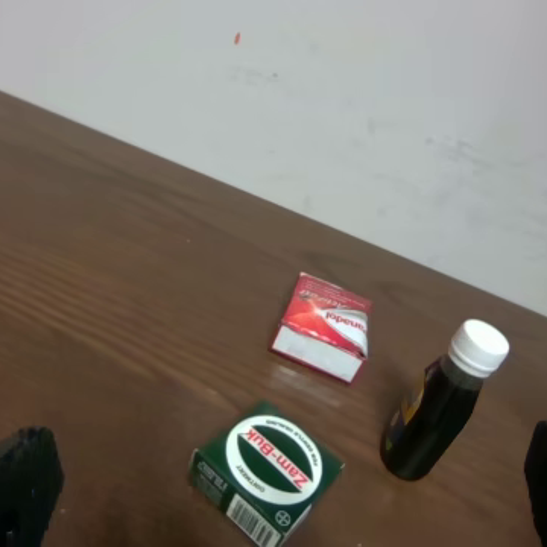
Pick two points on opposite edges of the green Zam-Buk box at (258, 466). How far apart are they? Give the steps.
Real size ≈ 5.8 cm
Opposite edges: (225, 435), (307, 511)
Size in the image = √((307 − 225)² + (511 − 435)²) = 112 px
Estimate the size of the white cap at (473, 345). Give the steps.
Real size ≈ 2.9 cm
Opposite edges: (456, 333), (499, 363)
Size in the image = √((499 − 456)² + (363 − 333)²) = 52 px
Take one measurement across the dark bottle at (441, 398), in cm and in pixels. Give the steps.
Real size ≈ 3.3 cm
Opposite edges: (423, 385), (468, 418)
Size in the image = √((468 − 423)² + (418 − 385)²) = 56 px
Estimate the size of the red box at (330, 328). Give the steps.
Real size ≈ 6.5 cm
Opposite edges: (286, 311), (367, 344)
Size in the image = √((367 − 286)² + (344 − 311)²) = 87 px
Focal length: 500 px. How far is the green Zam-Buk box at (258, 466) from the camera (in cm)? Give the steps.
Depth = focal length × real size ÷ size in the image = 500 × 5.8 ÷ 112 = 25.9 cm
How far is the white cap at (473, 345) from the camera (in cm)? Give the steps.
Depth = focal length × real size ÷ size in the image = 500 × 2.9 ÷ 52 = 27.9 cm
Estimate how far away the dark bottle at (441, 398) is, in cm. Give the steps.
Depth = focal length × real size ÷ size in the image = 500 × 3.3 ÷ 56 = 29.5 cm
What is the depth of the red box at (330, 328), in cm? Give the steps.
Depth = focal length × real size ÷ size in the image = 500 × 6.5 ÷ 87 = 37.4 cm
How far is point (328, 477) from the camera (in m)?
0.275
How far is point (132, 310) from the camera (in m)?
0.370
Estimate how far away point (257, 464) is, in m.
0.260
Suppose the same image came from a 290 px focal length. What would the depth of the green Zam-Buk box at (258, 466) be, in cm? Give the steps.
Depth = focal length × real size ÷ size in the image = 290 × 5.8 ÷ 112 = 15.0 cm
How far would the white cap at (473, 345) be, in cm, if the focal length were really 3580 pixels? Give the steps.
Depth = focal length × real size ÷ size in the image = 3580 × 2.9 ÷ 52 = 199.7 cm
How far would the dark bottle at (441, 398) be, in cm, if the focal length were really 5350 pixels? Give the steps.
Depth = focal length × real size ÷ size in the image = 5350 × 3.3 ÷ 56 = 315.3 cm
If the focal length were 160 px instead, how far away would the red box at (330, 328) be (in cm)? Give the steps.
Depth = focal length × real size ÷ size in the image = 160 × 6.5 ÷ 87 = 12.0 cm
